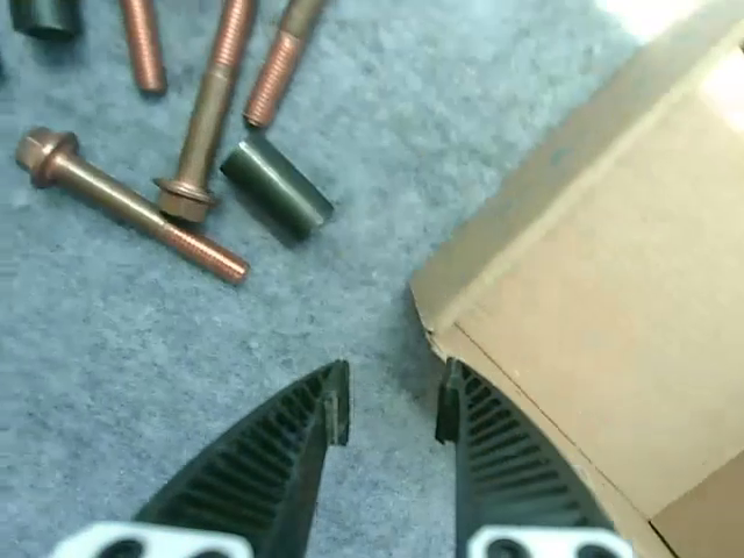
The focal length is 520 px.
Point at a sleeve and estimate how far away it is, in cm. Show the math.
Position in the image: (277, 188)
Edges: (235, 146), (319, 227)
Apparent span = √((319 − 235)² + (227 − 146)²) = 117 px
True span ≈ 3.5 cm
Distance = focal length × true span ÷ apparent span = 520 × 3.5 ÷ 117 = 15.6 cm
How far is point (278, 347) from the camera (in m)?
0.190
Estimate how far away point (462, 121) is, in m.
0.176
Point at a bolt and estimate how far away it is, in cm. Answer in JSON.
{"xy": [128, 204], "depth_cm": 16.6}
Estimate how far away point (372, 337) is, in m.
0.192
